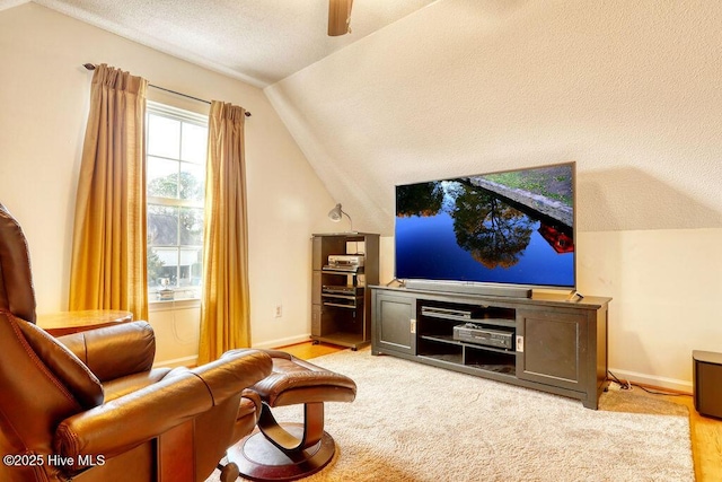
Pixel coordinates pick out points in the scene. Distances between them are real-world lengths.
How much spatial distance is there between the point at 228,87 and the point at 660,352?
410 cm

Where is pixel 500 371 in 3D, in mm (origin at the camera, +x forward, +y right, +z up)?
(2834, 1022, -960)

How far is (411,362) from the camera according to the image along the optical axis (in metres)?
3.33

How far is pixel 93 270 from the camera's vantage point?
262cm

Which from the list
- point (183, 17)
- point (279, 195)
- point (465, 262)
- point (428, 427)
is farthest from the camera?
point (279, 195)

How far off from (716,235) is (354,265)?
110 inches

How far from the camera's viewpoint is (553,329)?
256cm

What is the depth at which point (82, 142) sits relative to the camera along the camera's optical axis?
2.68 metres

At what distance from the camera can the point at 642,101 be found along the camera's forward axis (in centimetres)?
233

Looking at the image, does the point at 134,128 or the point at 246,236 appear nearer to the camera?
the point at 134,128

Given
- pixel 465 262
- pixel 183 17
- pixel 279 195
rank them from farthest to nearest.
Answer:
pixel 279 195, pixel 465 262, pixel 183 17

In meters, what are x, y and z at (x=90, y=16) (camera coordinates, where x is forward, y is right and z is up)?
(2.65, -1.85, 1.54)

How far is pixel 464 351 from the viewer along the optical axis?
3.02 metres

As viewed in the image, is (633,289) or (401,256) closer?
(633,289)

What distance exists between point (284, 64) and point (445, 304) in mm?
2450

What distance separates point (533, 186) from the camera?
274 cm

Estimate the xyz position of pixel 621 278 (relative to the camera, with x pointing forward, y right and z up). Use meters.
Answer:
(2.93, 1.97, -0.28)

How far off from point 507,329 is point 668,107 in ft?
5.72

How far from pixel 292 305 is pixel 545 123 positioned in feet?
9.26

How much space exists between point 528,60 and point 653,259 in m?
1.70

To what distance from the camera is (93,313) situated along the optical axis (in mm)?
2371

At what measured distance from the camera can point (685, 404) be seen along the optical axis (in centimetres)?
246

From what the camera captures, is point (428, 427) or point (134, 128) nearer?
point (428, 427)
